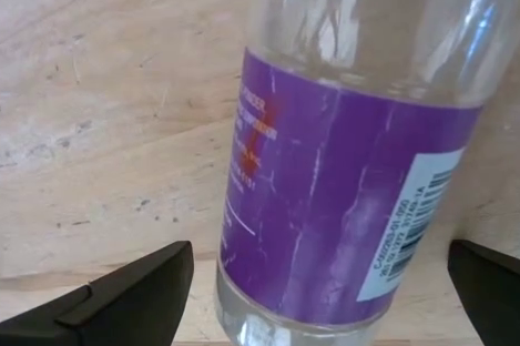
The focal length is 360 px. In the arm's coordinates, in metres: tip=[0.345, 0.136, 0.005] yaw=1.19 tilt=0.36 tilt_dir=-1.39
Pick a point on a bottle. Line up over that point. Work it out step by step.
Bottle: at (375, 67)
Going straight down, the gripper lands at: (321, 255)
Offset right in the image ≈ 0.010 m
Offset up in the image ≈ 0.060 m
Image right, in the arm's axes = (cos(yaw), sin(yaw)) = (cos(1.19), sin(1.19)) = (0.372, 0.928)
Image up, in the arm's axes = (-sin(yaw), cos(yaw)) = (-0.928, 0.372)
Move = offset right × image right + offset up × image up = 0.010 × (0.372, 0.928) + 0.060 × (-0.928, 0.372) = (-0.052, 0.032) m
New position = tip + move = (0.345, 0.136) + (-0.052, 0.032) = (0.293, 0.168) m
Length of the move = √((-0.052)² + 0.032²) = 0.061 m
Lined up to begin with (within 0.02 m)? 0.061 ≥ 0.02, so no
